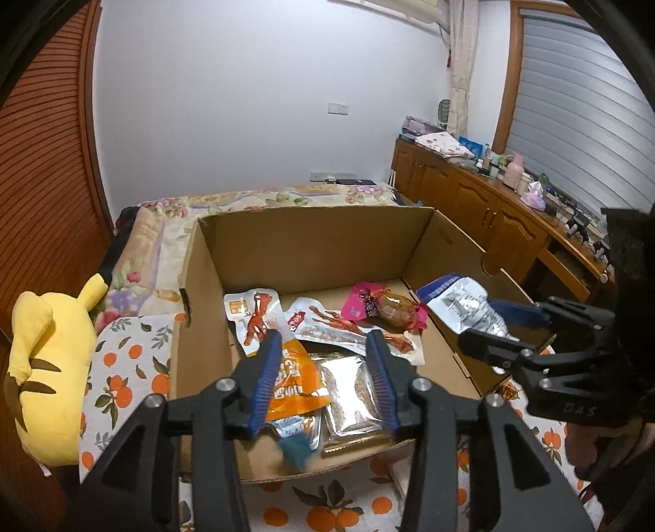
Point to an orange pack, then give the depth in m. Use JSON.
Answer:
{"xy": [296, 378], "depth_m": 0.223}

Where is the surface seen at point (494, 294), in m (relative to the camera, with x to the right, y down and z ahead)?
(0.190, 0.026, 0.236)

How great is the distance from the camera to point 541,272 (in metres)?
1.106

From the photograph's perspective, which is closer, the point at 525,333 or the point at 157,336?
the point at 525,333

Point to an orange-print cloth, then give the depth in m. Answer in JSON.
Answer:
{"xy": [122, 368], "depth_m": 0.208}

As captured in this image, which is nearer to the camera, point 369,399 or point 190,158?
point 369,399

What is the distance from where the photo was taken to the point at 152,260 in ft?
2.252

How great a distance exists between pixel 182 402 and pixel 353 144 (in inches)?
87.13

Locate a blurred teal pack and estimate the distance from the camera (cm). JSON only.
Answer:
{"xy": [296, 450], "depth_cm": 17.0}

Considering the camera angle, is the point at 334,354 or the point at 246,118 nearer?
the point at 334,354

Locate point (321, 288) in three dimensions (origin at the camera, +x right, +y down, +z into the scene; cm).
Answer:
(-0.4, 2.3, 35.0)

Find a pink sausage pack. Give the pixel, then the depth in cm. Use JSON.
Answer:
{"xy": [382, 305], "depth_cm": 30.3}

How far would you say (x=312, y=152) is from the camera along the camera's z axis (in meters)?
1.897

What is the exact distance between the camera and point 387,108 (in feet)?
5.833

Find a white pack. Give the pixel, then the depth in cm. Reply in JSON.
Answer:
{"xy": [256, 315], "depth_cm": 28.5}

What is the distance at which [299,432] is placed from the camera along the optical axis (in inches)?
7.49

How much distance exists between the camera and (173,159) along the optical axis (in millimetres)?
1522

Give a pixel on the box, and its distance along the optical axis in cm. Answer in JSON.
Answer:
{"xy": [310, 245], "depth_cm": 30.1}

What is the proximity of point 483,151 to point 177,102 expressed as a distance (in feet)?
7.495

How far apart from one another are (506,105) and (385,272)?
1933 mm

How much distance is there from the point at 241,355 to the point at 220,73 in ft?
6.180

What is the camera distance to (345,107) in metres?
1.702

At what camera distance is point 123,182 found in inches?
56.81
